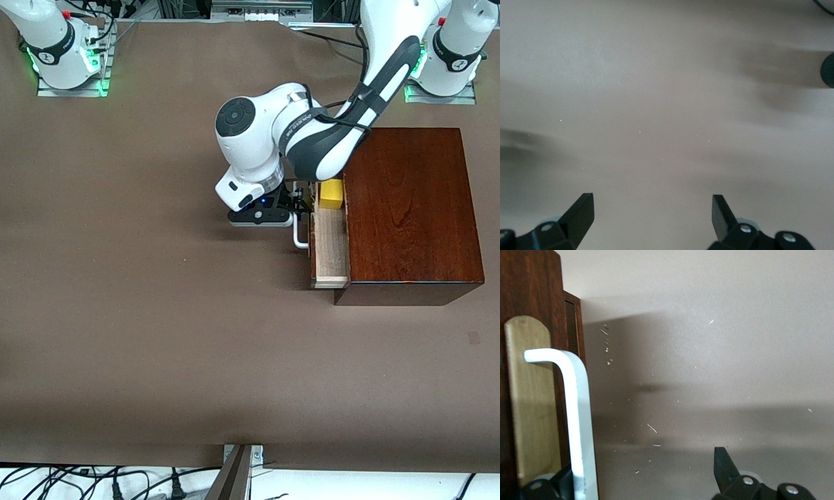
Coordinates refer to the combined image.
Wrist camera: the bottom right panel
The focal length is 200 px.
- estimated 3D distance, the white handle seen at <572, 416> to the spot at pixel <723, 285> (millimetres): 205
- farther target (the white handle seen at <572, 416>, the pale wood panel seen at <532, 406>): pale wood panel
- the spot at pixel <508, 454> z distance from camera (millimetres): 124
